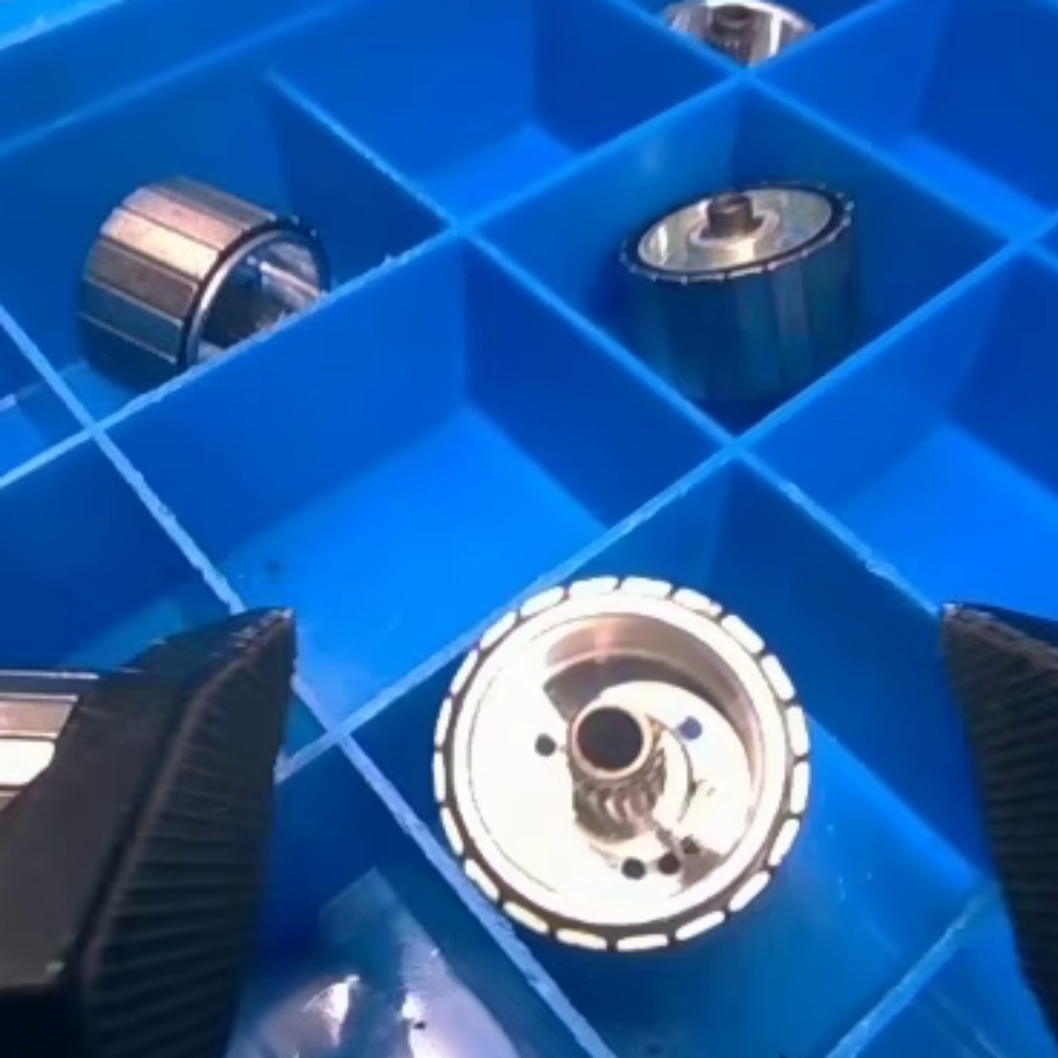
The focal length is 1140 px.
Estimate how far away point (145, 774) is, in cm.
7.1
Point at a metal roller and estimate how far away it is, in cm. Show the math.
Location: (622, 743)
Edge pixels: (432, 766), (809, 766)
Span in pixels = 809 - 432 = 377 px
Physical span ≈ 4.1 cm
Depth = focal length * physical span / span in pixels = 1140 * 4.1 / 377 = 12.4 cm
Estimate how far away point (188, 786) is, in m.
0.07
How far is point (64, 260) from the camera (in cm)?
17.2
